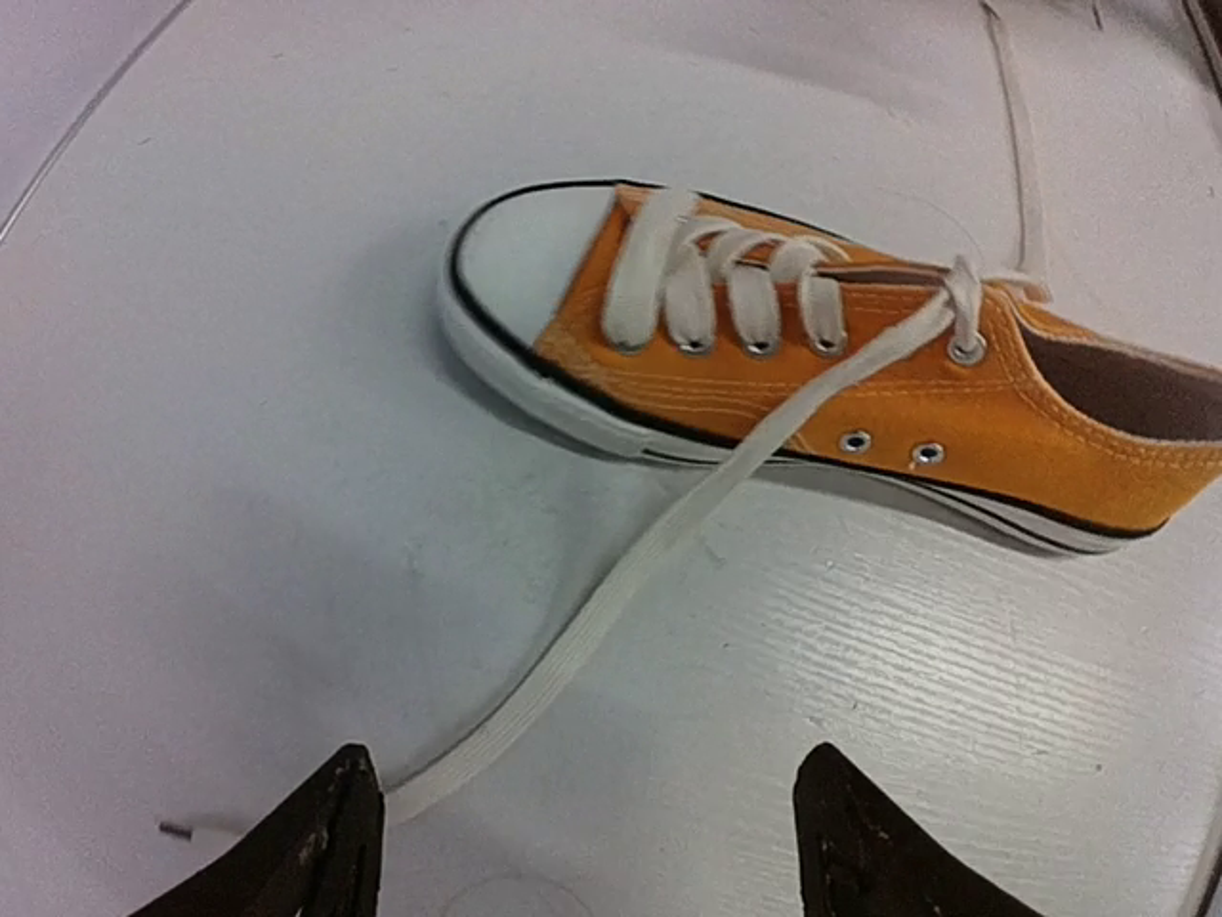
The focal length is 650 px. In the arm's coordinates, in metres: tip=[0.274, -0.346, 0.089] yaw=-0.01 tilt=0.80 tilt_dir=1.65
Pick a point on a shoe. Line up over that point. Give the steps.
Shoe: pixel (652, 319)
Spot straight below the gripper: (623, 731)
Error right in the picture ~ 0.011 m
Error up in the picture ~ 0.100 m
Picture right, in the arm's axes = (cos(yaw), sin(yaw)) = (cos(-0.01), sin(-0.01)) = (1.000, -0.010)
Picture up, in the arm's axes = (-sin(yaw), cos(yaw)) = (0.010, 1.000)
Move = error right * picture right + error up * picture up = 0.011 * (1.000, -0.010) + 0.100 * (0.010, 1.000) = (0.012, 0.100) m
Target = tip + move = (0.274, -0.346) + (0.012, 0.100) = (0.286, -0.246) m
Length of the move = sqrt(0.012**2 + 0.100**2) = 0.101 m
Lined up before the move (within 0.02 m)? 0.101 >= 0.02, so no
